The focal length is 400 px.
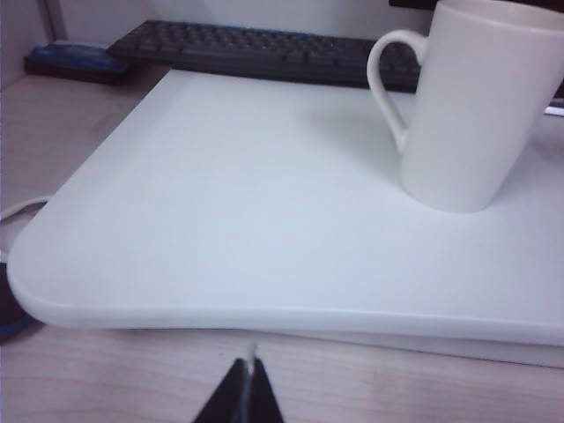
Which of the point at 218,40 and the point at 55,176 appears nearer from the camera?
the point at 55,176

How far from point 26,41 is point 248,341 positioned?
524 millimetres

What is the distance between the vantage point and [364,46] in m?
0.500

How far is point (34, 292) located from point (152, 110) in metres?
0.215

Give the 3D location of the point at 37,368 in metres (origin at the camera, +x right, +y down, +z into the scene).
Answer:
(-0.142, 0.088, 0.226)

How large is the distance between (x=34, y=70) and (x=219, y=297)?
0.502 meters

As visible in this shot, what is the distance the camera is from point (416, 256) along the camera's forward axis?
9.58 inches

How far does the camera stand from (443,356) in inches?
9.94

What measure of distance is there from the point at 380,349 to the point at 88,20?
580 millimetres

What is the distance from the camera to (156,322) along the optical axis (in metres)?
0.201

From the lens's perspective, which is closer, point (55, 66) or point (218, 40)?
point (218, 40)

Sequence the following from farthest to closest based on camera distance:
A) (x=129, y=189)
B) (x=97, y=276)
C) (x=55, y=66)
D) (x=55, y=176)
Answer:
(x=55, y=66) > (x=55, y=176) > (x=129, y=189) > (x=97, y=276)

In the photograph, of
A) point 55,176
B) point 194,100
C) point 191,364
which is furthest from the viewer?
point 194,100

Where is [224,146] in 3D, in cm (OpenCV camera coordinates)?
(-5.4, -5.4, 32.9)

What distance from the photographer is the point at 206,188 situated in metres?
0.281

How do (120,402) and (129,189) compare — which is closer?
(120,402)

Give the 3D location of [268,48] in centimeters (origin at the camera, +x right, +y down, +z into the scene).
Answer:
(-2.5, -19.1, 46.5)

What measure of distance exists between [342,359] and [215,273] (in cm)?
9.6

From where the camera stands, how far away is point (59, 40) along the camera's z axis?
574mm

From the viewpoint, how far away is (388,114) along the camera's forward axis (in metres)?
0.299

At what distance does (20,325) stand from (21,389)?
4.1 cm

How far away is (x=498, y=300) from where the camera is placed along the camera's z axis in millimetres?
222

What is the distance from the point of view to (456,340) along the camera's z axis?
0.763 feet
